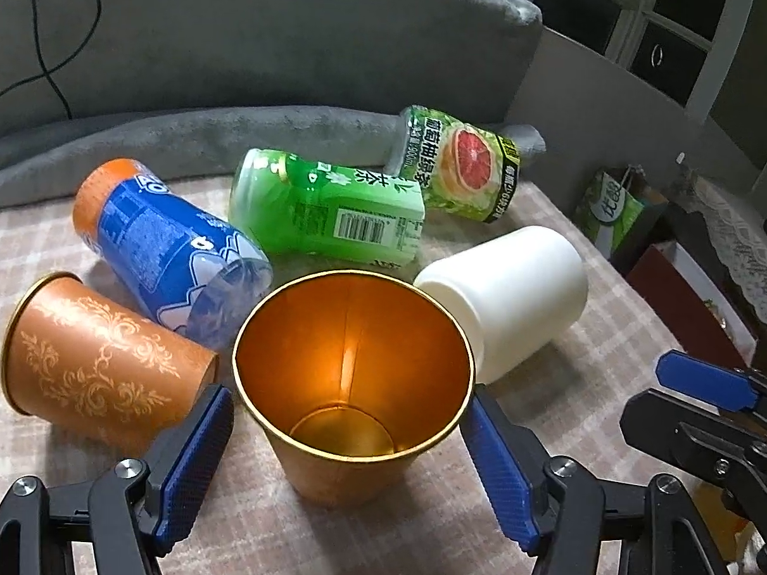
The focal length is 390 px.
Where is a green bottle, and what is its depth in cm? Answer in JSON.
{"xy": [296, 204], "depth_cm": 21.7}
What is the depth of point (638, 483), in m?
0.174
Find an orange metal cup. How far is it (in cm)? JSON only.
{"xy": [88, 365], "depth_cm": 11.8}
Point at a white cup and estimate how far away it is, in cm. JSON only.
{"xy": [513, 290], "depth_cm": 17.6}
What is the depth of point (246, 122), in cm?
29.2
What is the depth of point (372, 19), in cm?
29.2
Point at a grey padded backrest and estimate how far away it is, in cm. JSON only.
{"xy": [221, 25], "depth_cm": 25.3}
